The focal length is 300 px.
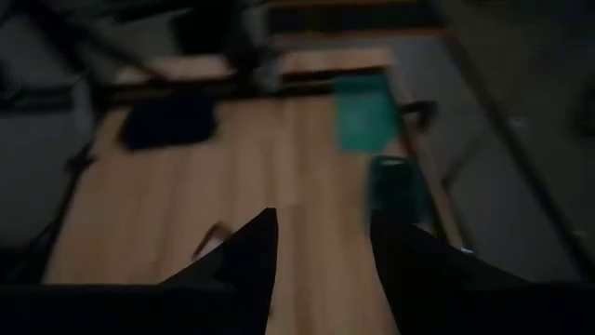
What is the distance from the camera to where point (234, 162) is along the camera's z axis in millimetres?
681

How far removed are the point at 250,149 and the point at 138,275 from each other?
337 millimetres

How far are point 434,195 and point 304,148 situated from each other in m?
0.30

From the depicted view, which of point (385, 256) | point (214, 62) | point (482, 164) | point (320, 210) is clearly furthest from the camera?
point (482, 164)

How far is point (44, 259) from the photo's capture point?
1.777 feet

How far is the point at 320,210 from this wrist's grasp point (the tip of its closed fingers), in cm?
51.2

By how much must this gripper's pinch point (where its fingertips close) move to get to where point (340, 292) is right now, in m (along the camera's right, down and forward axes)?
(0.060, 0.197, 0.417)

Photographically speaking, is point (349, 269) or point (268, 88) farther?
point (268, 88)

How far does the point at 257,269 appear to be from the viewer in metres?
0.07

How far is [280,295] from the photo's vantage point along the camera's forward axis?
20.60 inches

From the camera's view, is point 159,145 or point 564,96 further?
point 564,96

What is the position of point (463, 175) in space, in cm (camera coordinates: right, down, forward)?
(88.6, 3.5, 163.4)

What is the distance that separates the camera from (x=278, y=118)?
2.484 ft

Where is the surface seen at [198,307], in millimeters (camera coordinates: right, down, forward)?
(-14, 19, 42)

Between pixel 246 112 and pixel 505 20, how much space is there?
2800 mm

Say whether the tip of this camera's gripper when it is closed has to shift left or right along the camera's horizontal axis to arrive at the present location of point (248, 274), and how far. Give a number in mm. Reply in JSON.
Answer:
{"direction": "left", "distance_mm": 22}

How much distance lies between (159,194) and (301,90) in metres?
0.43

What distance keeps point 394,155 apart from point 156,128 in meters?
0.56

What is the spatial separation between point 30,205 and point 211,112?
0.42 meters

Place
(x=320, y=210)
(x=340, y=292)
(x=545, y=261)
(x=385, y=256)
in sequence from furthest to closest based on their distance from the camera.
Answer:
(x=545, y=261) → (x=320, y=210) → (x=340, y=292) → (x=385, y=256)

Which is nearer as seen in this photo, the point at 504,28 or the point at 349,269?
the point at 349,269

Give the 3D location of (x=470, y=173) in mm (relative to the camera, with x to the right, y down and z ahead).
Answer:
(932, 25, 1644)

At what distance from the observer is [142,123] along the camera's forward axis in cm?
72.7

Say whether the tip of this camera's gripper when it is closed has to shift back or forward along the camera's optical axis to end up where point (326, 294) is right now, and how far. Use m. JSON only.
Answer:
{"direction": "forward", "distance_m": 0.416}

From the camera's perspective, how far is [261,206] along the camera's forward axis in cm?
62.0

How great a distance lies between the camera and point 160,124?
72.2 centimetres

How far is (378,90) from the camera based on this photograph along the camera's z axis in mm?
797
